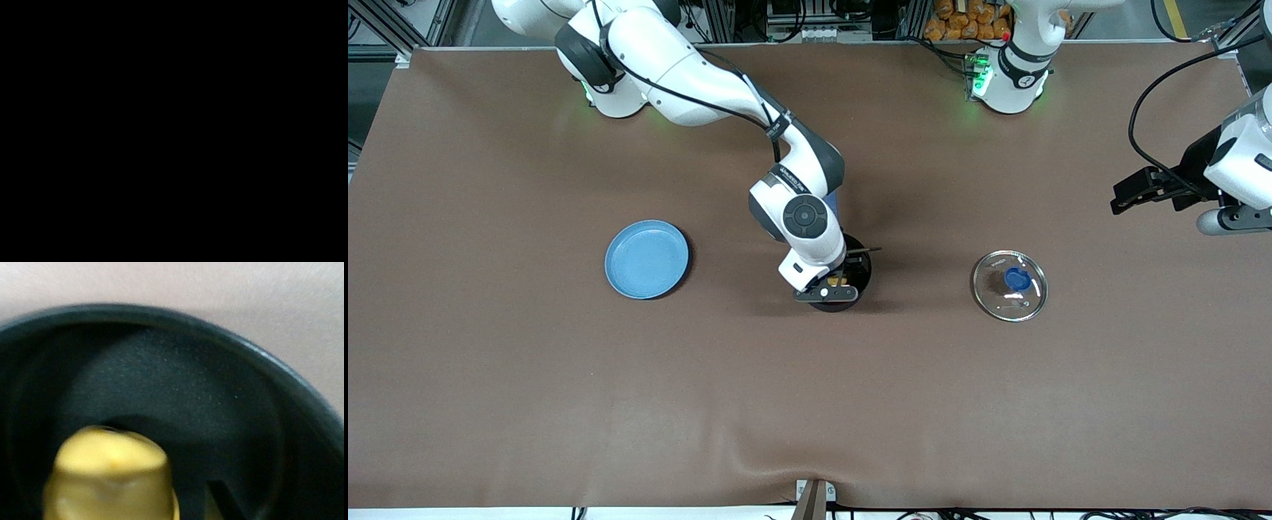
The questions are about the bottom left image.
gap fingertips the potato at (111, 514): 1.7 cm
